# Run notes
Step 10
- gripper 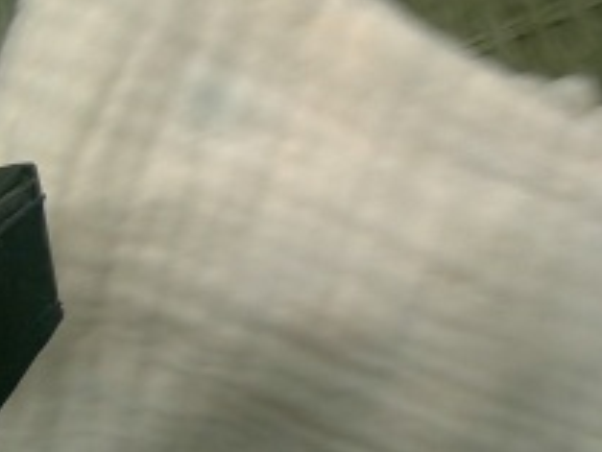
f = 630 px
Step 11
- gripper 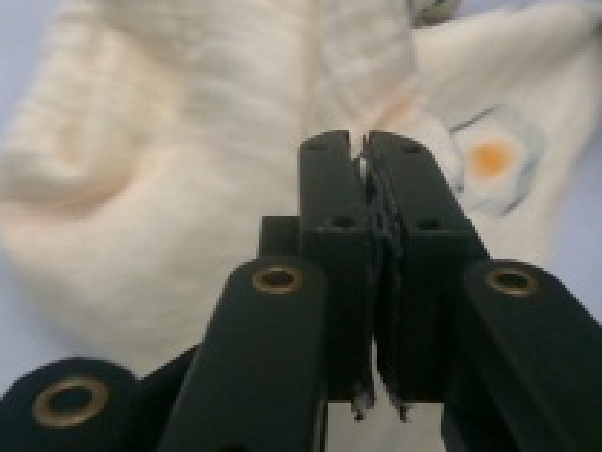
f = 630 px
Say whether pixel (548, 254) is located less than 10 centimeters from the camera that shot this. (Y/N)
N
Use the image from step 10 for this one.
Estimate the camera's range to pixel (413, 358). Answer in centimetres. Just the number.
15.5
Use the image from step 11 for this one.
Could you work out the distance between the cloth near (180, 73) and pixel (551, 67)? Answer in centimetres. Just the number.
9.8
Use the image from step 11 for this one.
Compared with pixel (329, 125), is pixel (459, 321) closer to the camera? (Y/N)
Y
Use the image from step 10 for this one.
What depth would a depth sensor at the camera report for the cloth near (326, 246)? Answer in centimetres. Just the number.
15.8
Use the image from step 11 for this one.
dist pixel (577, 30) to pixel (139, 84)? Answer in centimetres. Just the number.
11.6
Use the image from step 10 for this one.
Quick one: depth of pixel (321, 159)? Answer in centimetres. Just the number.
15.9
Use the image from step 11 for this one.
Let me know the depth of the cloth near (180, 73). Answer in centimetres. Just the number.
16.6
